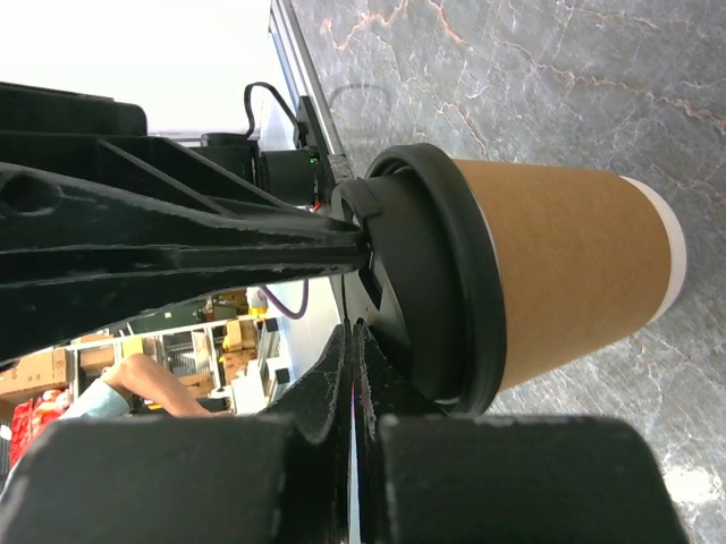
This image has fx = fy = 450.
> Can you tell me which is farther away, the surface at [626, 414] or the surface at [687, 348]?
surface at [626, 414]
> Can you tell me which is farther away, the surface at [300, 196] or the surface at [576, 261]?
surface at [300, 196]
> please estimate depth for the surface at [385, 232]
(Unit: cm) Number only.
11.2
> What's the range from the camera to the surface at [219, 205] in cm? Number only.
12.5
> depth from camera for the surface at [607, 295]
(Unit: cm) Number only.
12.4
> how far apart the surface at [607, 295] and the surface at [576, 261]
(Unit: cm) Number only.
1.7
